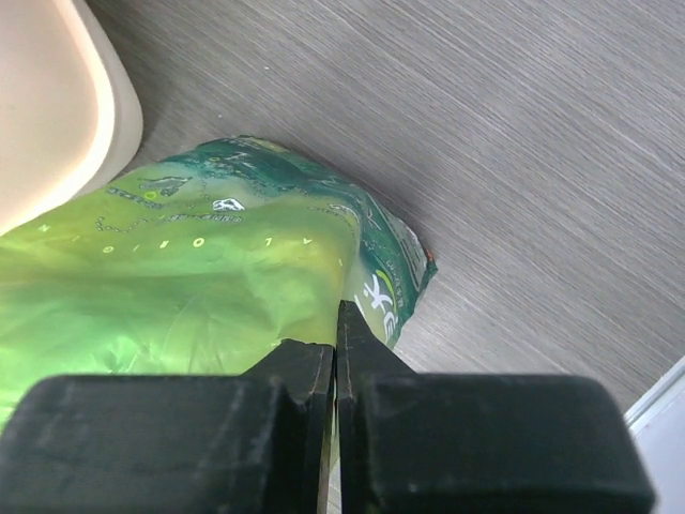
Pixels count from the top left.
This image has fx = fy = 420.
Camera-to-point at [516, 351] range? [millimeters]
362
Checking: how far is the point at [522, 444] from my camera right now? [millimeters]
31
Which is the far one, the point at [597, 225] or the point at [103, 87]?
point at [597, 225]
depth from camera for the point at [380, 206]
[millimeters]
331
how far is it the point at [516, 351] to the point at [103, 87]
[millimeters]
382
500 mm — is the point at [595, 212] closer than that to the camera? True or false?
True.
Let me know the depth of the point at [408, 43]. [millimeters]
336
